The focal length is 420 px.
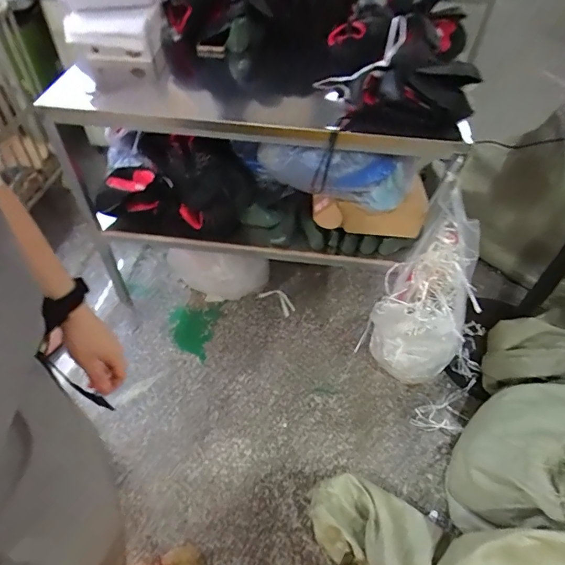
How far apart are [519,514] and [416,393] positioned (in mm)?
460

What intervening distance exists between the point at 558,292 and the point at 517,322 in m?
0.417

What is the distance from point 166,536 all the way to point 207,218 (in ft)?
2.897

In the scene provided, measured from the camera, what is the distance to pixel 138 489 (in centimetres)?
113.2

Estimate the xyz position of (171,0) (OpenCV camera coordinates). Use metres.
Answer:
(-0.320, -0.813, 1.199)

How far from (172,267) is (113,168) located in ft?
1.352

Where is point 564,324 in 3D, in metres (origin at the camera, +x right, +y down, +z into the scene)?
(0.887, 0.131, 1.308)

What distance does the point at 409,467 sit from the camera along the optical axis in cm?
119.2

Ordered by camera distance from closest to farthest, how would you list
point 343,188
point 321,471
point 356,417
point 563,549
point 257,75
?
point 563,549
point 343,188
point 321,471
point 356,417
point 257,75

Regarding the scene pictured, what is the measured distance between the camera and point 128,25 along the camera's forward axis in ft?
3.460

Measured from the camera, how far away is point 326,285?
1.636 meters

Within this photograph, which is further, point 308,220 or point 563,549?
point 308,220

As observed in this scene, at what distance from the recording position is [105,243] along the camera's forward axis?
1.372m

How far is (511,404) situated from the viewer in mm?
1059

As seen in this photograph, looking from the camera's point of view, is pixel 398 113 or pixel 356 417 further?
pixel 356 417

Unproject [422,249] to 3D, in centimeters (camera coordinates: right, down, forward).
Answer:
(37.4, -8.9, 111.2)

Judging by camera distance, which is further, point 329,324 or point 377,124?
point 329,324

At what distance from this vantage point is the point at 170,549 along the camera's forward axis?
3.433 feet

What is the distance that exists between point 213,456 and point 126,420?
0.947ft

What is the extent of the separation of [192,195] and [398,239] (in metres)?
0.631

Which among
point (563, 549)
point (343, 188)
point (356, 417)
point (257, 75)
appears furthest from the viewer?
point (257, 75)

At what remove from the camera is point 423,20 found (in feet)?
3.560

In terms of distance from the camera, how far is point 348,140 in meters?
0.932
